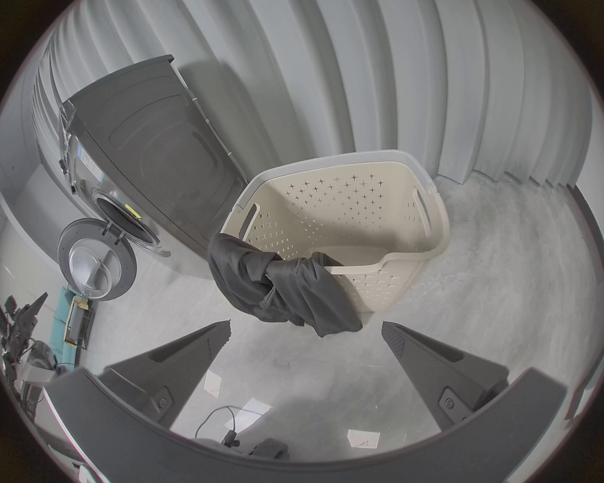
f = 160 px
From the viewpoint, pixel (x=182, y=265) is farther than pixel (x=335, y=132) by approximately 3.6 inches.
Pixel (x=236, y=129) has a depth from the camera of 23.0 inches.
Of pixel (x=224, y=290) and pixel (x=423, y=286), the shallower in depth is pixel (x=224, y=290).
